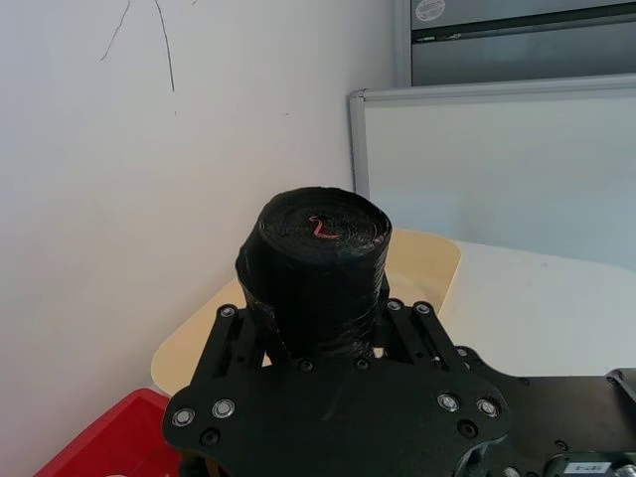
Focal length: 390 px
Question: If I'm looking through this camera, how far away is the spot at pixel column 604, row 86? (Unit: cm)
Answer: Around 63.6 centimeters.

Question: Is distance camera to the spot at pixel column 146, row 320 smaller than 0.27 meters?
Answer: No

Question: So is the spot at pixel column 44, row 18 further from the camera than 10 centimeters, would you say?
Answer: Yes

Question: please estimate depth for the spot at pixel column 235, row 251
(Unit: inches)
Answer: Estimated at 22.8 inches.

